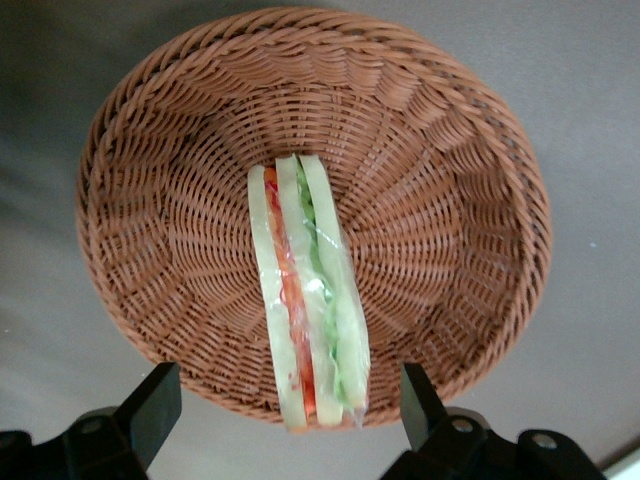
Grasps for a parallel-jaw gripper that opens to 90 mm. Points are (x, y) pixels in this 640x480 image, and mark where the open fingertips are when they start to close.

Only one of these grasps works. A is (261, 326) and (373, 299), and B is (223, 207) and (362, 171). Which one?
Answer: A

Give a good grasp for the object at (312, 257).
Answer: [[258, 318], [376, 296]]

